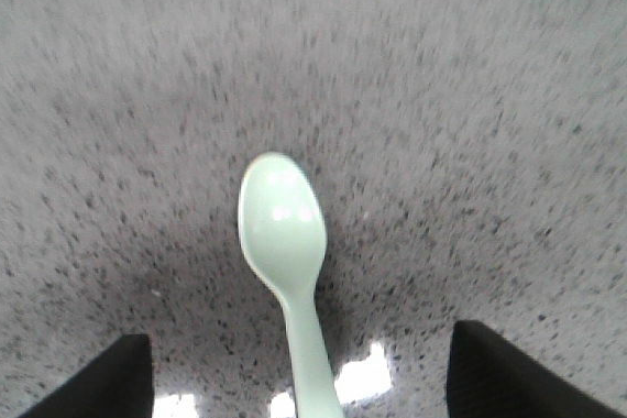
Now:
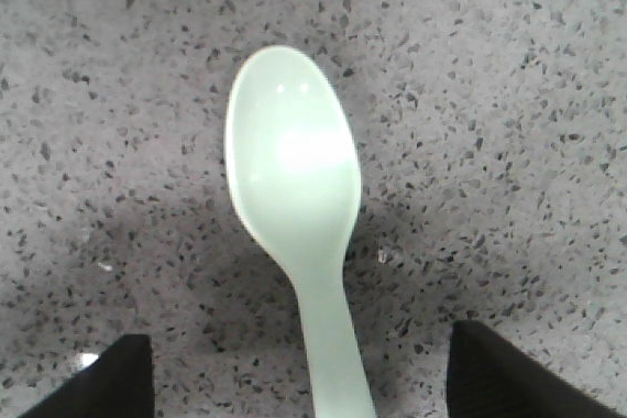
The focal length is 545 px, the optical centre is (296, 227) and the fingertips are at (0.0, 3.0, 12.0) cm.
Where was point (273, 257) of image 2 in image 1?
[268, 288]
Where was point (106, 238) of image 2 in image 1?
[157, 273]
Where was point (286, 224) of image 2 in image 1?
[277, 266]
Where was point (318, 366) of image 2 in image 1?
[299, 367]
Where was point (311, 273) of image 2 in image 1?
[294, 299]
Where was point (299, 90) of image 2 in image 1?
[286, 181]
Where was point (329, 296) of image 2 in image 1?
[306, 316]
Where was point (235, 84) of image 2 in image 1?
[245, 176]
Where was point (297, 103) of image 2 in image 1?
[284, 189]
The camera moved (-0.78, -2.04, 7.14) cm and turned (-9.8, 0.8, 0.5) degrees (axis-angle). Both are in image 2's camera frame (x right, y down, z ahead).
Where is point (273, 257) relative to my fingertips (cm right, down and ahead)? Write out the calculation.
In image 1: (268, 288)
Lens distortion: small
With the camera's turn undone = (268, 288) rotated by (9.8, -0.8, -0.5) degrees = (261, 195)
Disparity in y = 195 - 257 = -62 px
Pixels from centre = 195 - 227 = -32 px
Depth = (focal length * move down - pixels from centre * move ahead) / disparity = (545 * (-2.04) - (-32) * 7.14) / (-62) = (-1111.8 - (-228.48)) / (-62) = -883.32 / (-62) = 14.2 cm
Right of the camera = (x - centre x) * depth / focal length = (273 - 296) * 14.2 / 545 = -0.6 cm
Down from the camera = (y - centre y) * depth / focal length = (257 - 227) * 14.2 / 545 = 0.8 cm
Offset = (right, down, depth) - fingertips = (-0.6, 0.8, 14.2) - (0.0, 3.0, 12.0) = (-0.6, -2.2, 2.2) cm
Between the fingers? no
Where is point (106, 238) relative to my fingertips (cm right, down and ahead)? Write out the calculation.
In image 1: (157, 273)
Lens distortion: small
With the camera's turn undone = (157, 273) rotated by (9.8, -0.8, -0.5) degrees = (149, 181)
Disparity in y = 181 - 238 = -57 px
Pixels from centre = 181 - 227 = -46 px
Depth = (focal length * move down - pixels from centre * move ahead) / disparity = (545 * (-2.04) - (-46) * 7.14) / (-57) = (-1111.8 - (-328.44)) / (-57) = -783.36 / (-57) = 13.7 cm
Right of the camera = (x - centre x) * depth / focal length = (106 - 296) * 13.7 / 545 = -4.8 cm
Down from the camera = (y - centre y) * depth / focal length = (238 - 227) * 13.7 / 545 = 0.3 cm
Offset = (right, down, depth) - fingertips = (-4.8, 0.3, 13.7) - (0.0, 3.0, 12.0) = (-4.8, -2.7, 1.7) cm
Between the fingers? no
